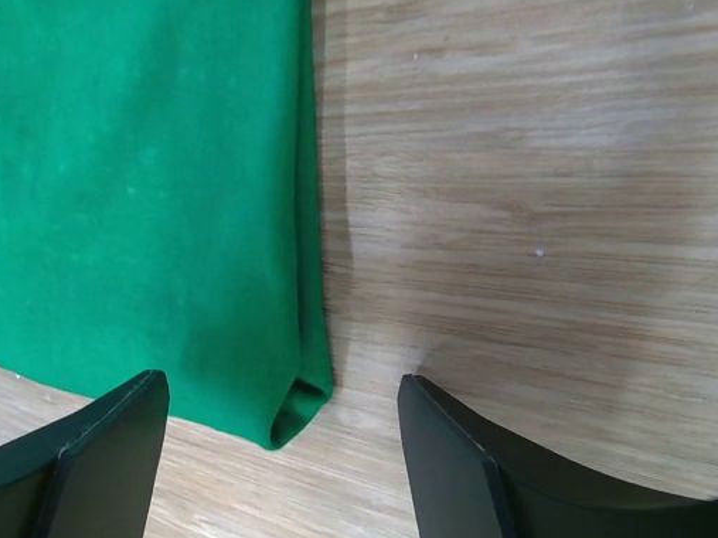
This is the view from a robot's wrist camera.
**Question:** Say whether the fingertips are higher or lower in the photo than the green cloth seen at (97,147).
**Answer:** Lower.

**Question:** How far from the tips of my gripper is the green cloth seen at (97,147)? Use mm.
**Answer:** About 100 millimeters.

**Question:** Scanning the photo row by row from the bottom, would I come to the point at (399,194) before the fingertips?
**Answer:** No.

